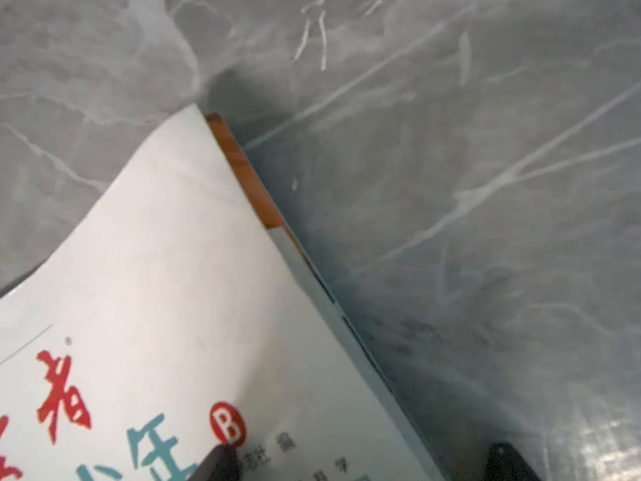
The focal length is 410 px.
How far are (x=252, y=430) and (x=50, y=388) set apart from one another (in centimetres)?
6.3

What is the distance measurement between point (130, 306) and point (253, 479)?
0.176 feet

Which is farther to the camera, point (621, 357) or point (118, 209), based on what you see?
point (118, 209)

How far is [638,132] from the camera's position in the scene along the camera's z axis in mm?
84

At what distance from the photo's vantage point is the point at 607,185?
0.09 metres

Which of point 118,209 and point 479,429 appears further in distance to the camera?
point 118,209

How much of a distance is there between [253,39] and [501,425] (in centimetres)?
10.8

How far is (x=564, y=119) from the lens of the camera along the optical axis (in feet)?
0.29

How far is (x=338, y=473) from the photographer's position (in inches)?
3.92

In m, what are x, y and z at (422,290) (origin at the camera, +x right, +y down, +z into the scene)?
(0.025, 0.011, 0.099)

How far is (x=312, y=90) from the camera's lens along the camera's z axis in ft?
0.34

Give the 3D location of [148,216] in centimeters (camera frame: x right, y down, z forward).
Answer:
(-4.5, -0.6, 11.7)

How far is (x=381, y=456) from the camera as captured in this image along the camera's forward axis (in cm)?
9.6

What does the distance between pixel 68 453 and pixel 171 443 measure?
33 millimetres

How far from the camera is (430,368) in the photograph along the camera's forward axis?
0.323 feet

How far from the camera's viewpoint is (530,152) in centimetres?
9.1

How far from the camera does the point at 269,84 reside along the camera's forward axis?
107 mm

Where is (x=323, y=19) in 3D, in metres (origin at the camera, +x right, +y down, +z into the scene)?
(0.001, -0.052, 0.103)

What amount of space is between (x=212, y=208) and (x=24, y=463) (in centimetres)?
9.0

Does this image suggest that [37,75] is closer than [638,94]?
No

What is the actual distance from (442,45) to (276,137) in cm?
4.6
